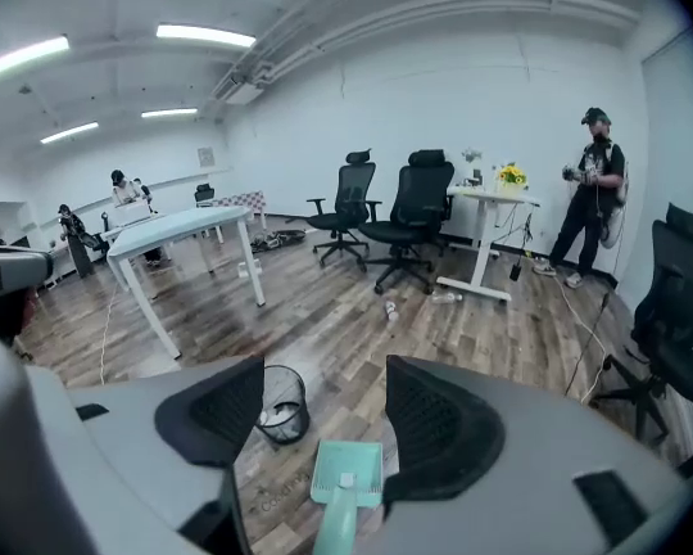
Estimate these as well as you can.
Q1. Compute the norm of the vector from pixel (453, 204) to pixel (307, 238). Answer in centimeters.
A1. About 204 cm apart.

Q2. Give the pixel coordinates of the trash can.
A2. (285, 405)

